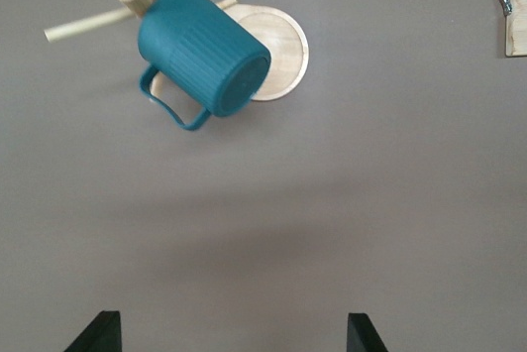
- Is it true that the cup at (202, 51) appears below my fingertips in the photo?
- no
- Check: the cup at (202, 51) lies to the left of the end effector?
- yes
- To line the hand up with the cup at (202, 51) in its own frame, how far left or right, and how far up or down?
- 0.038 metres to the left, then 0.150 metres up
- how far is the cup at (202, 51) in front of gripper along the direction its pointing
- approx. 0.165 metres
